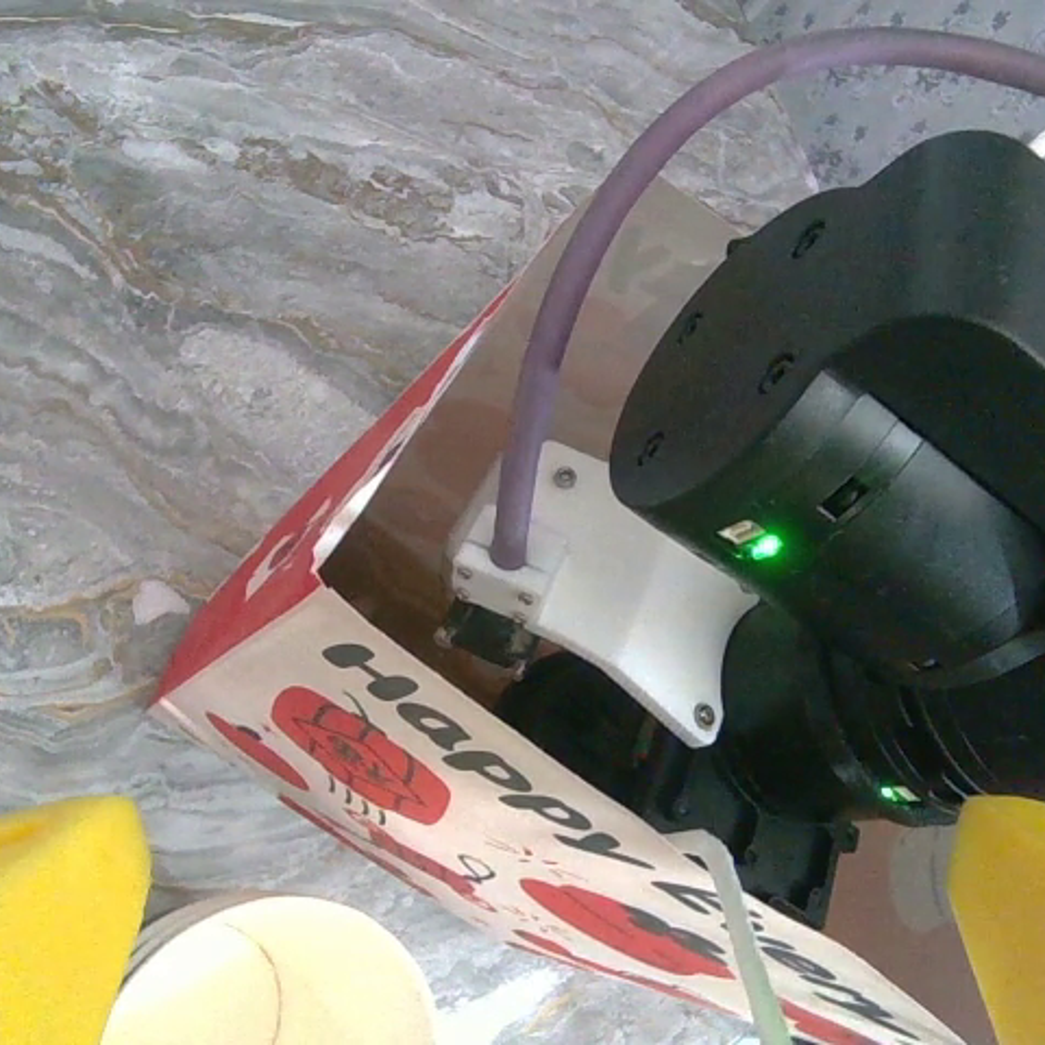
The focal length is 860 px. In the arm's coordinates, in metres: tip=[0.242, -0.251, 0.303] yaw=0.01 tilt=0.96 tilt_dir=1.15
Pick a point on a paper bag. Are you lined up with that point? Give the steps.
Paper bag: pixel (353, 560)
Where the gripper would land if lowered vertically: (155, 866)
Gap right in the picture ≈ 0.055 m
Gap up in the picture ≈ 0.121 m
Picture right, in the arm's axes = (cos(yaw), sin(yaw)) = (cos(0.01), sin(0.01)) = (1.000, 0.010)
Picture up, in the arm's axes = (-sin(yaw), cos(yaw)) = (-0.010, 1.000)
Move = gap right × picture right + gap up × picture up = 0.055 × (1.000, 0.010) + 0.121 × (-0.010, 1.000) = (0.054, 0.122) m
Goal = tip + move = (0.242, -0.251) + (0.054, 0.122) = (0.296, -0.129) m
Length of the move = √(0.054² + 0.122²) = 0.133 m
Lined up (within 0.02 m)? 0.133 ≥ 0.02, so no
